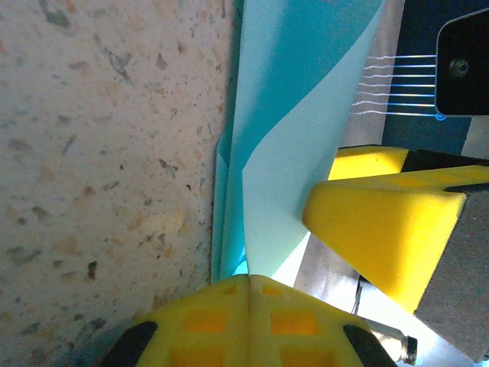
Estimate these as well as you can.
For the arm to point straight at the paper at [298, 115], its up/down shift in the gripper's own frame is 0.048 m up.
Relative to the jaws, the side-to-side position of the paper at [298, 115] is 0.016 m to the right.
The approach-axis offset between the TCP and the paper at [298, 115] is 0.031 m.
